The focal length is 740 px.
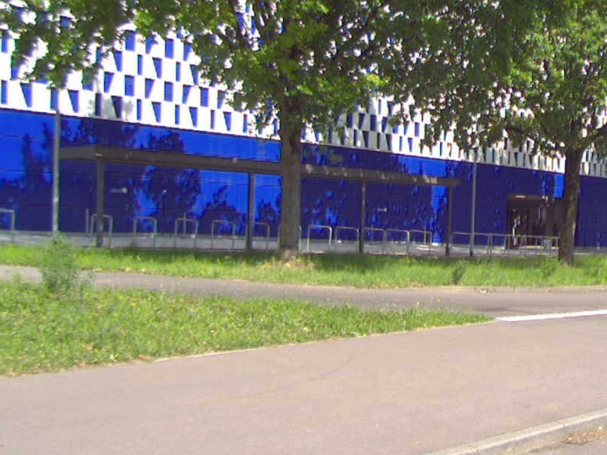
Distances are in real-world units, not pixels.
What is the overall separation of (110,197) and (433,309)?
19.4 m

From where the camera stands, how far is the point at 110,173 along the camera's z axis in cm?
2740

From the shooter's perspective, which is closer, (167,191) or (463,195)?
(167,191)

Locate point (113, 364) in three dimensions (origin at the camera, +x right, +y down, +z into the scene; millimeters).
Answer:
(-1643, 1176, 7020)

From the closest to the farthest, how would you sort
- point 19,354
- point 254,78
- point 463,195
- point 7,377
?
1. point 7,377
2. point 19,354
3. point 254,78
4. point 463,195

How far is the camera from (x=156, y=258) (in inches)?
674

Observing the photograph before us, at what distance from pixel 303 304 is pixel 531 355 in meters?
3.33

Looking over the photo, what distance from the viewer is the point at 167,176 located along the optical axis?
93.9ft

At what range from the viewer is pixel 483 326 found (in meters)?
9.49

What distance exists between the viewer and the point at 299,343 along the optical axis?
26.6ft

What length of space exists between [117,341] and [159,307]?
1618 millimetres

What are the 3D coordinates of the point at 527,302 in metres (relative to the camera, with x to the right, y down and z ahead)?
(3.84, 1.24, 12.31)

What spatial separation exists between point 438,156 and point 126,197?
16044 mm

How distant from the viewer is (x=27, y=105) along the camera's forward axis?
84.6 feet

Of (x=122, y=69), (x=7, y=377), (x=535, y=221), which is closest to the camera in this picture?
(x=7, y=377)

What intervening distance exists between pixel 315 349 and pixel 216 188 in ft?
73.5

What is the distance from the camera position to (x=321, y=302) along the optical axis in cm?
998

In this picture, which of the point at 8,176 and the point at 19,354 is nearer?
the point at 19,354

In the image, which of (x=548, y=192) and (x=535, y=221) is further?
(x=535, y=221)

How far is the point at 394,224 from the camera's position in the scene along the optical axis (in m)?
35.5

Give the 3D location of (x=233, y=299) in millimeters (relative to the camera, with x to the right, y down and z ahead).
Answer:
(-871, 908, 10020)

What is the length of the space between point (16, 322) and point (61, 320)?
401 mm

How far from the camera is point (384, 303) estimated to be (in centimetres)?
1036
